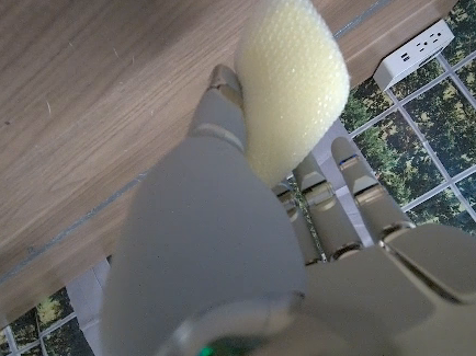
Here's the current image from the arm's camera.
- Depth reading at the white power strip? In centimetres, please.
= 51.1
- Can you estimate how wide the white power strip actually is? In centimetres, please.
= 5.6
